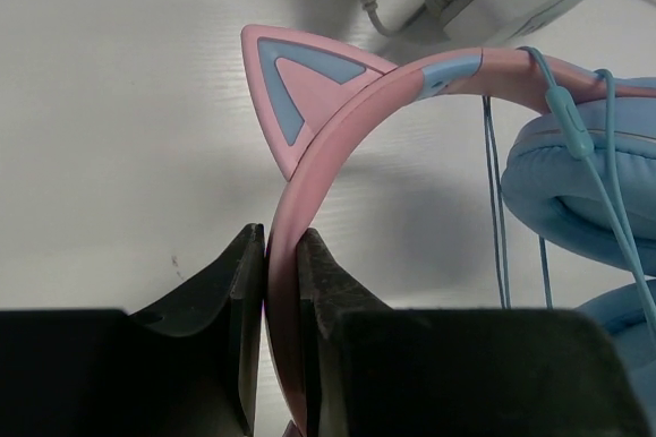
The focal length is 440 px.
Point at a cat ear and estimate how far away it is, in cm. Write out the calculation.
Pixel: (304, 75)
Endpoints: (242, 30), (333, 115)
Size in pixels = sqrt((333 - 242)**2 + (115 - 30)**2) = 125 px
Physical size ~ 4.1 cm
Distance from the camera = focal length * physical size / size in pixels = 440 * 4.1 / 125 = 14.4 cm
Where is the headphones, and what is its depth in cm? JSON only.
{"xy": [581, 173], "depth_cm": 14.1}
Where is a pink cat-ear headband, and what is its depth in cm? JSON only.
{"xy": [322, 92], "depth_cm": 14.1}
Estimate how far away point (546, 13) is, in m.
0.205
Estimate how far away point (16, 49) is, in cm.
22.4
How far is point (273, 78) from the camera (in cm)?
14.0
